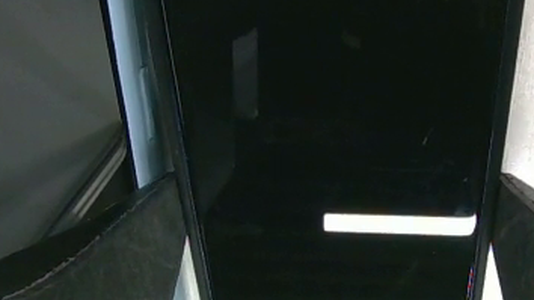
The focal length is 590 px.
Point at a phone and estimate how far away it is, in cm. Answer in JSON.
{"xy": [338, 8], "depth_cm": 11.3}
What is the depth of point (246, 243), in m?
0.146
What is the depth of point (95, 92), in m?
0.124
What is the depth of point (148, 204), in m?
0.119
